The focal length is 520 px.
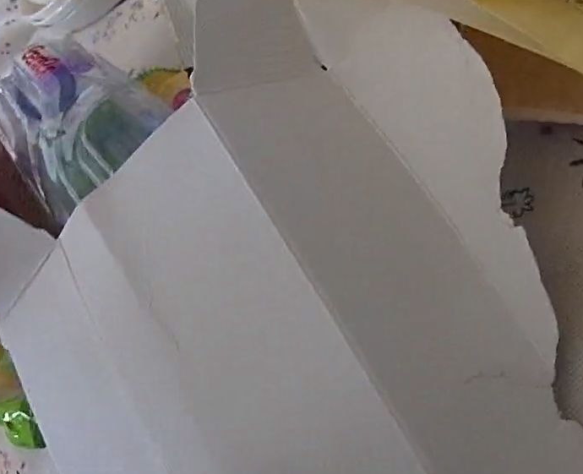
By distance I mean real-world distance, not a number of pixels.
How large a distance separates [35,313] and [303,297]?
0.086 metres

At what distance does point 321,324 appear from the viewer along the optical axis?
4.29 inches

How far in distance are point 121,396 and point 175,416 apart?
18mm

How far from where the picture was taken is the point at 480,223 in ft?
0.389

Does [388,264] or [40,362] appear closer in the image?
[388,264]

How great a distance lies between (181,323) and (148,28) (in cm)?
25.4

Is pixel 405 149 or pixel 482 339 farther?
pixel 405 149

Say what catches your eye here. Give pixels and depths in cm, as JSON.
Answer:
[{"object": "white carton", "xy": [296, 333], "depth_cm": 11.1}]

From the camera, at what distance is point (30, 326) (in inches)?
6.14

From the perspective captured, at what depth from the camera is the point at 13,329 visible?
0.529ft

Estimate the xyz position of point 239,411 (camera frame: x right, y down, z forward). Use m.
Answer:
(-0.011, 0.034, 0.114)

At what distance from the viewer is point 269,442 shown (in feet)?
0.357

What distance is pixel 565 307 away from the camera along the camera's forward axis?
114 mm

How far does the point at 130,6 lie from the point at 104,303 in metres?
0.293

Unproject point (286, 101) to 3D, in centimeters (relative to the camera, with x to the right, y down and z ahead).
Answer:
(-0.1, -3.2, 13.5)

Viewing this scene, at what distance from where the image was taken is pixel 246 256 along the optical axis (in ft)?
0.393

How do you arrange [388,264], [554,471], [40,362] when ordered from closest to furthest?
1. [554,471]
2. [388,264]
3. [40,362]

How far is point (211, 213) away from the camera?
12.6 centimetres
